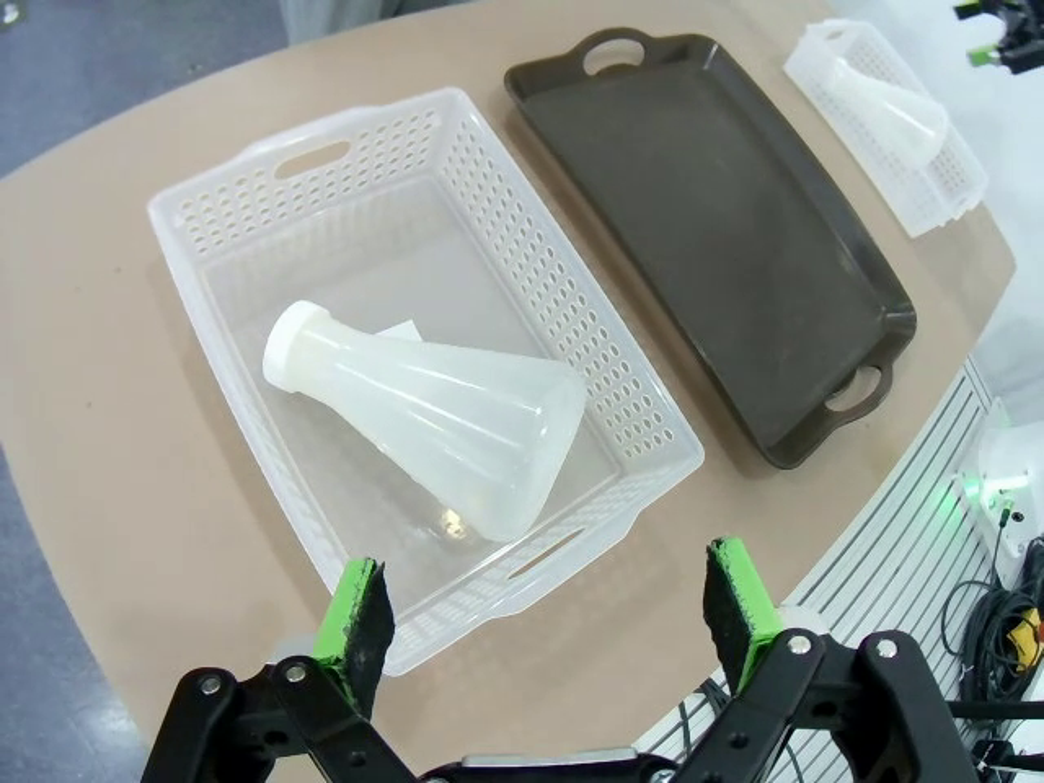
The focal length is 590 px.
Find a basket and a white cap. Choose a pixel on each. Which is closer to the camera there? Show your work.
Basket: pixel (421, 227), depth ≈ 39.9 cm
White cap: pixel (302, 310), depth ≈ 30.9 cm
Depths: 30.9 < 39.9
Closer to the camera: white cap
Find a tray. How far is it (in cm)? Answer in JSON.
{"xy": [747, 243], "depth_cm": 48.6}
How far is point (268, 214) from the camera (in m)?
0.348
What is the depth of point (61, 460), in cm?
28.9
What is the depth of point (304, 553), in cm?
32.4
